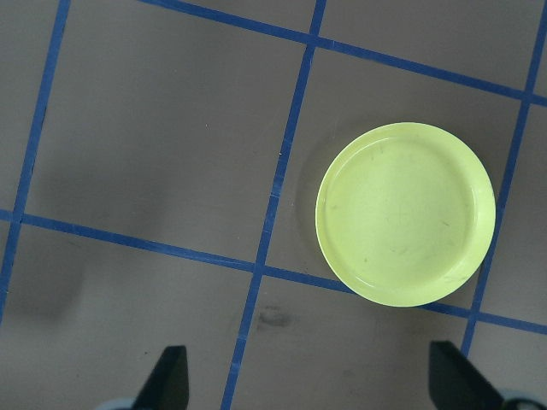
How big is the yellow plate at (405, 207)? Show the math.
Actual size: about 18.4 cm
Edge pixels: (405, 123), (405, 306)
Apparent size = 306 - 123 = 183 px
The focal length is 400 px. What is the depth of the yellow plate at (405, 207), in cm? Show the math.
Depth = focal length * actual size / apparent size = 400 * 18.4 / 183 = 40.2 cm
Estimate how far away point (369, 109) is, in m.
0.402
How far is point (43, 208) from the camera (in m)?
0.387
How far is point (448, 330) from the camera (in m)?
0.422
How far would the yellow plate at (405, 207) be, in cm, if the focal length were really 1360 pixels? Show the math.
Depth = focal length * actual size / apparent size = 1360 * 18.4 / 183 = 136.7 cm
